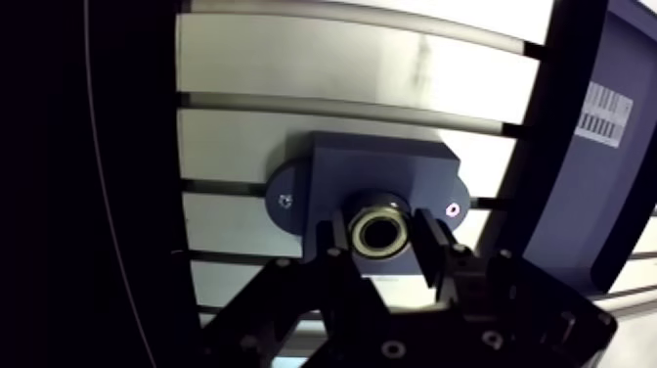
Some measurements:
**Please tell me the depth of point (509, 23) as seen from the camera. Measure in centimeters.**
16.8 centimeters

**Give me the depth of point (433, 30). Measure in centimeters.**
17.7 centimeters

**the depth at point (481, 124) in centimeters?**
20.3 centimeters

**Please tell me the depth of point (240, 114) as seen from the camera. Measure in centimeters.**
18.7 centimeters

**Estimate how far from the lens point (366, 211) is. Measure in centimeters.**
17.4 centimeters

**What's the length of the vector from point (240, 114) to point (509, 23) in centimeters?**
15.3 centimeters

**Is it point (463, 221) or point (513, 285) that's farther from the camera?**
point (463, 221)

